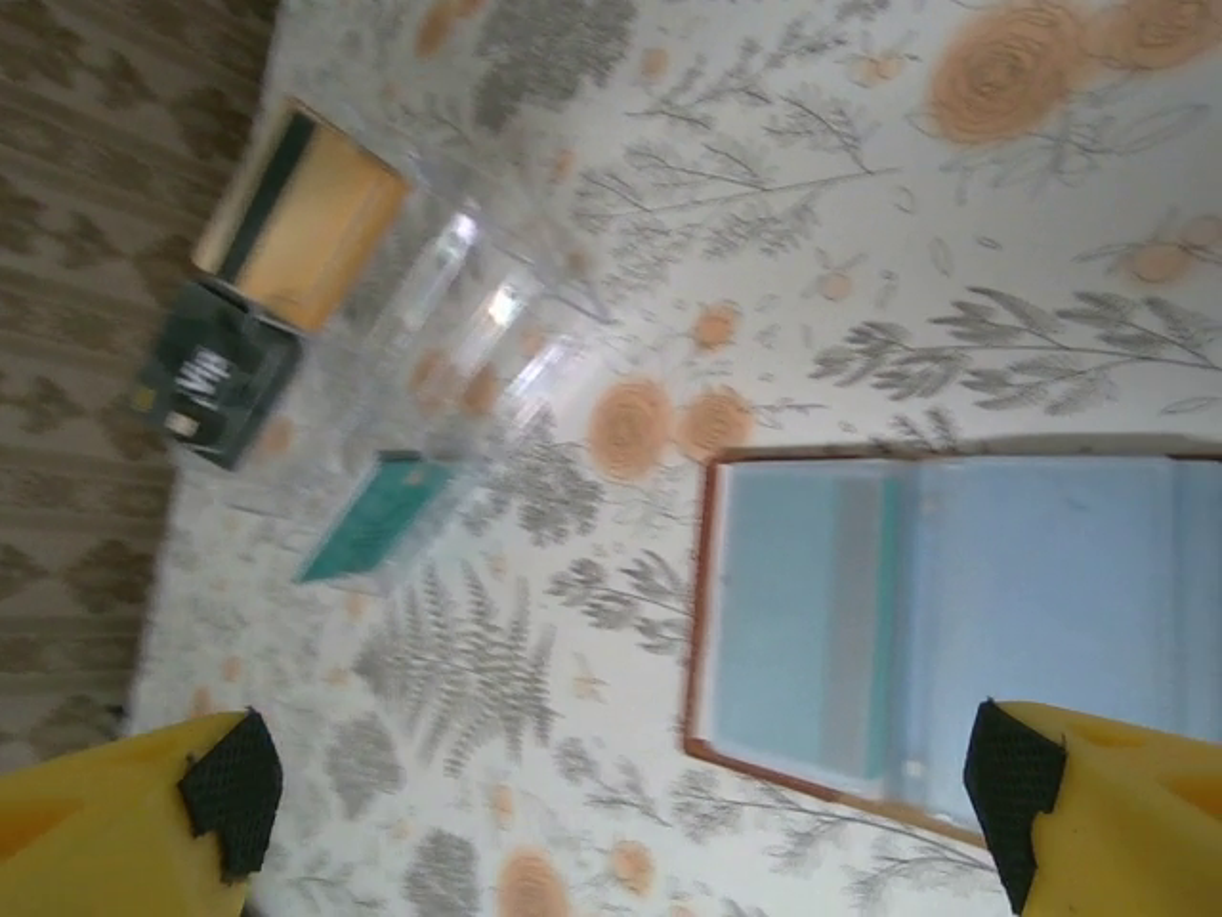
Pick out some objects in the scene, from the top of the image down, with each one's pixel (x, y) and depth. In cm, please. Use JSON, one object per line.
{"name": "black card", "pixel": [216, 367], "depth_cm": 34.2}
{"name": "clear plastic card holder", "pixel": [396, 411], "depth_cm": 42.1}
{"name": "teal card", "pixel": [400, 488], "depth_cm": 35.0}
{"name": "teal card", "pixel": [810, 558], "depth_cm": 23.1}
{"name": "light blue box", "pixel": [862, 616], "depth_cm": 21.8}

